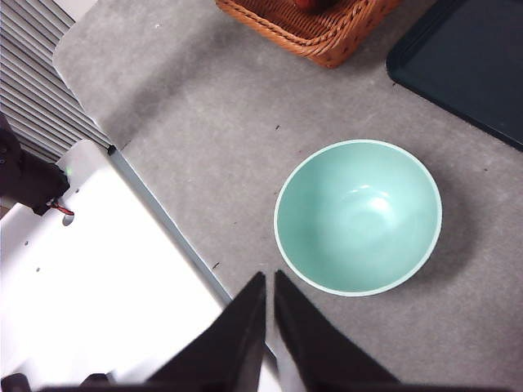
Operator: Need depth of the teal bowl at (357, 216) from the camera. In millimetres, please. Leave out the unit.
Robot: 324
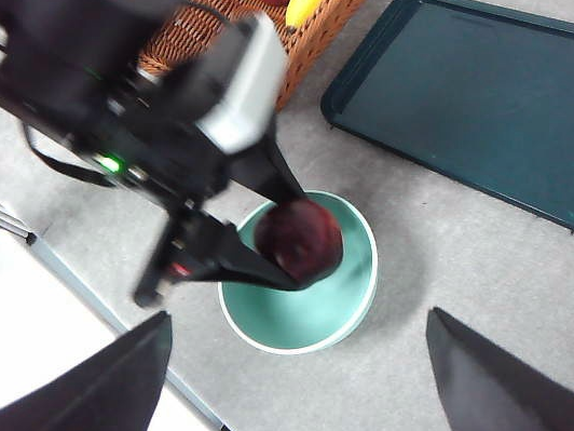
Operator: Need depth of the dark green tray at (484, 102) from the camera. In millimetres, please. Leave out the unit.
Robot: 402
